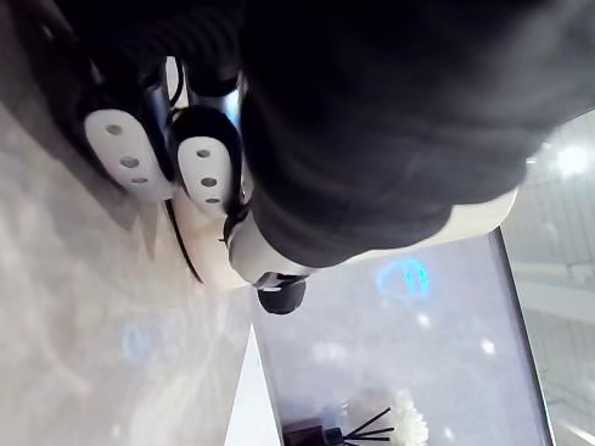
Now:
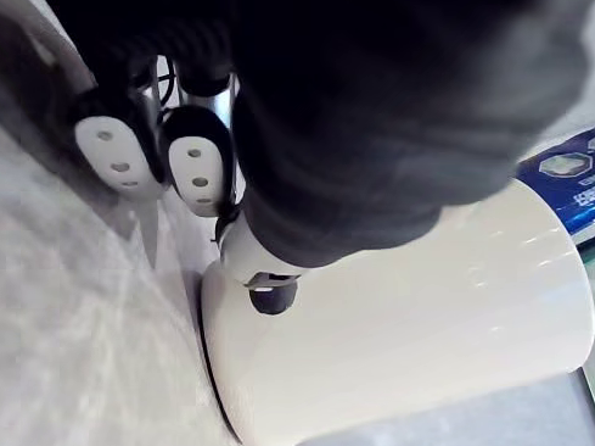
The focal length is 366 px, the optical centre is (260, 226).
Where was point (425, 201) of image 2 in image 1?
on the gripper
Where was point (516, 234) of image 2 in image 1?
hidden
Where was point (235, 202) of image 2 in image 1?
on the gripper
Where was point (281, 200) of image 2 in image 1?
on the gripper
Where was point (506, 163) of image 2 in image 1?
on the gripper
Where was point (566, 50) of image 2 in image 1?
on the gripper
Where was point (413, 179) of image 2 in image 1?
on the gripper
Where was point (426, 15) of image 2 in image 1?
on the gripper
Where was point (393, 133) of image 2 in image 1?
on the gripper
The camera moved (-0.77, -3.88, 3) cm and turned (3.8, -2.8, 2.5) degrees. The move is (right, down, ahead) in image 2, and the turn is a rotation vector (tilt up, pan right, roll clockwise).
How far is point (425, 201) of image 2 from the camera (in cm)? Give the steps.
Match in image 1: it moves with the camera, so can't triangulate
Depth ≈ 6.4 cm
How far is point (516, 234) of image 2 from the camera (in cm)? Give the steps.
Match in image 1: hidden, so can't triangulate
Depth ≈ 12.6 cm
